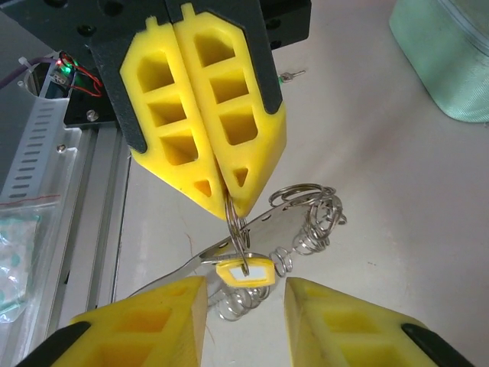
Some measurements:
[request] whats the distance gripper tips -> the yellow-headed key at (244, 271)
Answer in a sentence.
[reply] Measured at the fingertips, my distance to the yellow-headed key at (244, 271) is 1.2 centimetres.
